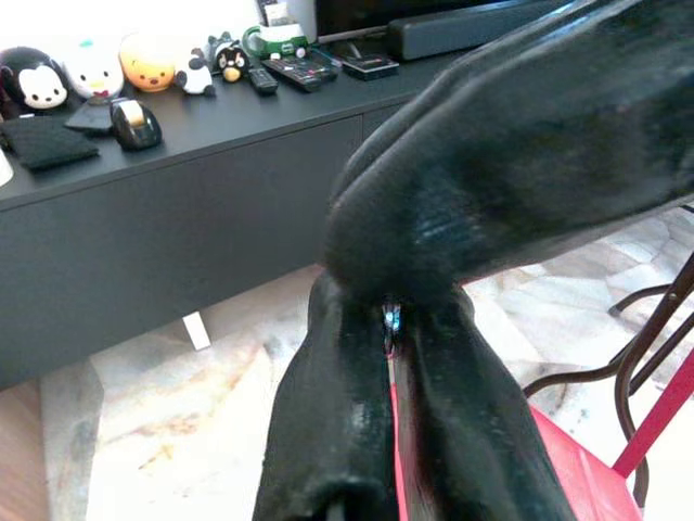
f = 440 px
Operator: From where this photo was taken, how far away is the surface at (179, 58)? Reply in plain English.
Robot: It's 90.3 centimeters away.
Operator: How far away from the viewer does the surface at (127, 477) sit? Reply in plain English.
Robot: I'd estimate 85.9 centimeters.
Operator: Relative to the camera, is the surface at (45, 389) nearer than the surface at (187, 305)?
Robot: No.
